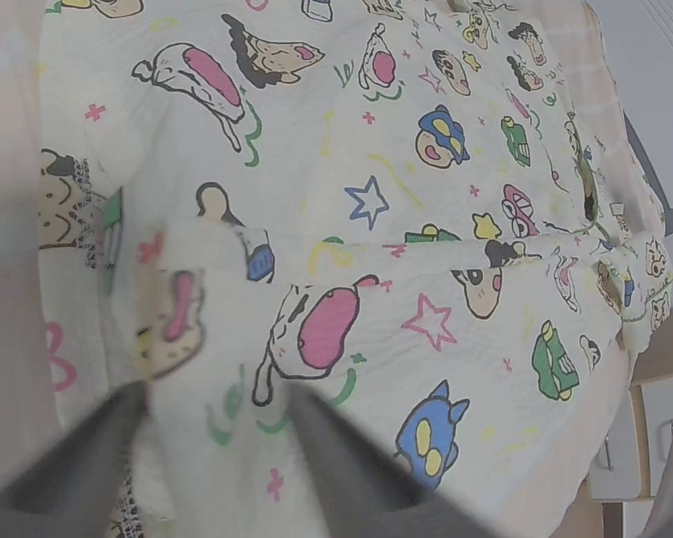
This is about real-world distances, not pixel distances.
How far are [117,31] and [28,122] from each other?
57 mm

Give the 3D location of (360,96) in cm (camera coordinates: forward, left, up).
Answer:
(18.6, -1.7, 9.2)

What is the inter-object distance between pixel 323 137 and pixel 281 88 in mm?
30

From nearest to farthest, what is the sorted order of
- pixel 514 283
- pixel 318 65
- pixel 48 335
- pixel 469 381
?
pixel 48 335 → pixel 469 381 → pixel 318 65 → pixel 514 283

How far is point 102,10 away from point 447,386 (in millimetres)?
212

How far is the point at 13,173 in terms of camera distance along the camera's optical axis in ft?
0.261

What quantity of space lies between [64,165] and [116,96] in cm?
3.2

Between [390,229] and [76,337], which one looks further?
[390,229]

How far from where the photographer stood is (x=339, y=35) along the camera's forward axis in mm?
195

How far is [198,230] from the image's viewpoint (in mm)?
84

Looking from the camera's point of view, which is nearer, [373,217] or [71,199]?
[71,199]

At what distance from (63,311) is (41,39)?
0.112 metres

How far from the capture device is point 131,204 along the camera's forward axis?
90 millimetres

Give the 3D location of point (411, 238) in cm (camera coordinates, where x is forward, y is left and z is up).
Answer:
(17.3, -3.5, 1.4)

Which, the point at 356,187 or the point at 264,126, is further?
the point at 356,187

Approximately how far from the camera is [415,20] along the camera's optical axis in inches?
10.44

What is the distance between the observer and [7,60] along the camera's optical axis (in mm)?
81

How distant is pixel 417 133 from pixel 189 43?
0.452 feet

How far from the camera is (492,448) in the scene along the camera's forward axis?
0.162 m

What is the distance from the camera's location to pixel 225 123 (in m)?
0.123

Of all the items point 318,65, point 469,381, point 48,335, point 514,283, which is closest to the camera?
point 48,335

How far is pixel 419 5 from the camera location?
0.913 feet

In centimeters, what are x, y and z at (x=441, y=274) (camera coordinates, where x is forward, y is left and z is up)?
(16.2, -4.6, -0.3)
